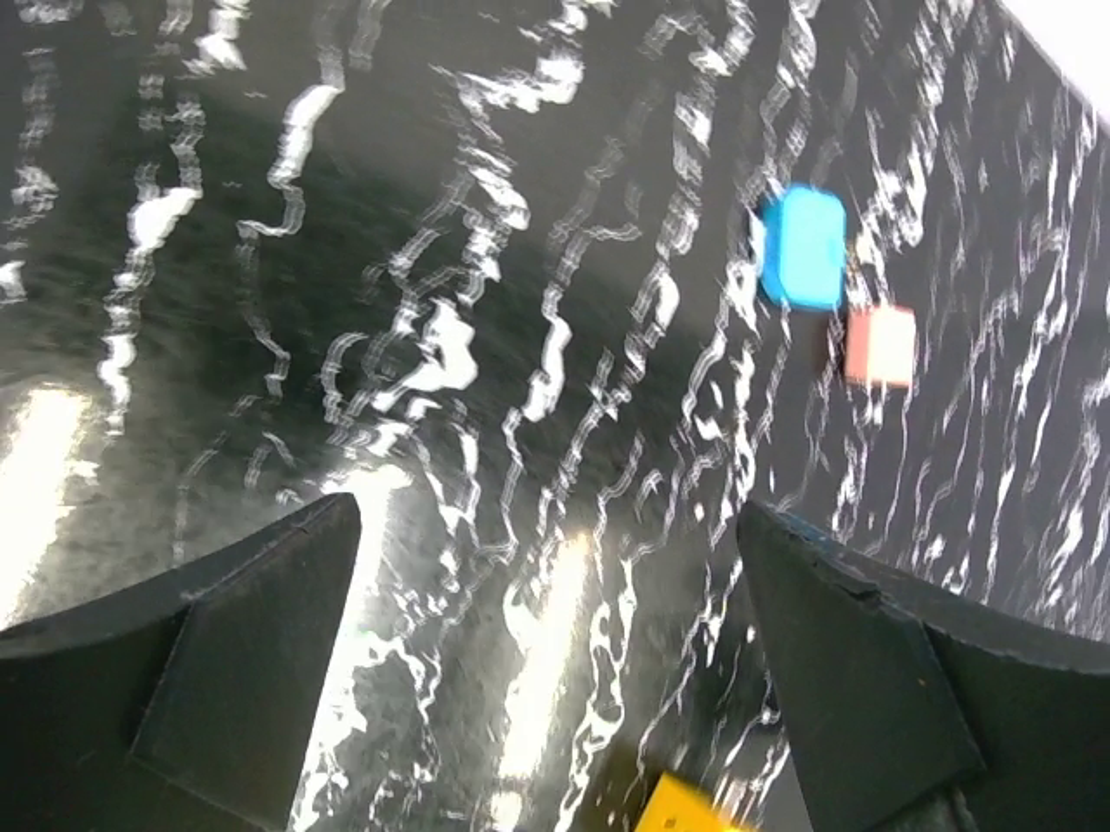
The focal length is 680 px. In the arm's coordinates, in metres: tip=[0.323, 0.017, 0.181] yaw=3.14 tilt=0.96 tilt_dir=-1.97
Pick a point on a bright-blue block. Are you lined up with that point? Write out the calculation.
Bright-blue block: at (807, 217)
Going straight down, the gripper lands at: (366, 461)
Offset right in the image ≈ 0.249 m
Offset up in the image ≈ 0.139 m
Image right, in the arm's axes = (cos(yaw), sin(yaw)) = (cos(3.14), sin(3.14)) = (-1.000, 0.002)
Image up, in the arm's axes = (-sin(yaw), cos(yaw)) = (-0.002, -1.000)
Move = offset right * image right + offset up * image up = 0.249 * (-1.000, 0.002) + 0.139 * (-0.002, -1.000) = (-0.249, -0.139) m
Target = tip + move = (0.323, 0.017) + (-0.249, -0.139) = (0.074, -0.122) m
Distance to move = sqrt((-0.249)^2 + (-0.139)^2) = 0.285 m
Lined up (within 0.02 m)? 0.285 >= 0.02, so no
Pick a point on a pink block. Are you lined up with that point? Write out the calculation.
Pink block: at (880, 351)
Going straight down, the gripper lands at: (366, 461)
Offset right in the image ≈ 0.311 m
Offset up in the image ≈ 0.064 m
Image right, in the arm's axes = (cos(yaw), sin(yaw)) = (cos(3.14), sin(3.14)) = (-1.000, 0.002)
Image up, in the arm's axes = (-sin(yaw), cos(yaw)) = (-0.002, -1.000)
Move = offset right * image right + offset up * image up = 0.311 * (-1.000, 0.002) + 0.064 * (-0.002, -1.000) = (-0.311, -0.063) m
Target = tip + move = (0.323, 0.017) + (-0.311, -0.063) = (0.012, -0.046) m
Distance to move = sqrt((-0.311)^2 + (-0.063)^2) = 0.317 m
Lined up (within 0.02 m)? 0.317 >= 0.02, so no
